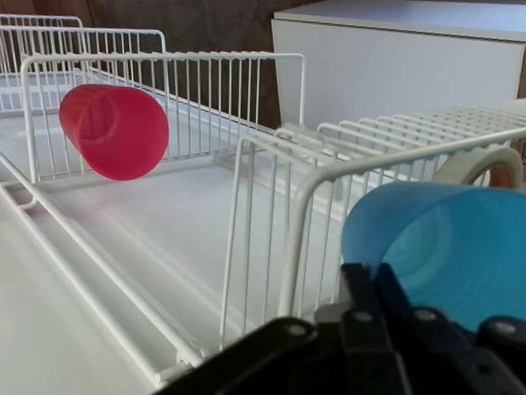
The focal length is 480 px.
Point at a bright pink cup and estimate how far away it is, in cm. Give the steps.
Position in the image: (111, 117)
Edges: (62, 128), (168, 137)
Size in the image = sqrt((168 - 62)**2 + (137 - 128)**2) = 106 px
Actual size ~ 8.9 cm
Depth = focal length * actual size / size in the image = 480 * 8.9 / 106 = 40.3 cm
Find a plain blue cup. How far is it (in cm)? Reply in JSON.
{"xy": [477, 247], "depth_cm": 19.7}
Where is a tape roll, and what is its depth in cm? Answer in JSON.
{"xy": [497, 158], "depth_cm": 31.2}
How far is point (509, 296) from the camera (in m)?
0.19
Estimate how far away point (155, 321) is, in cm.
29.9
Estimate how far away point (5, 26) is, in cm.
100.4
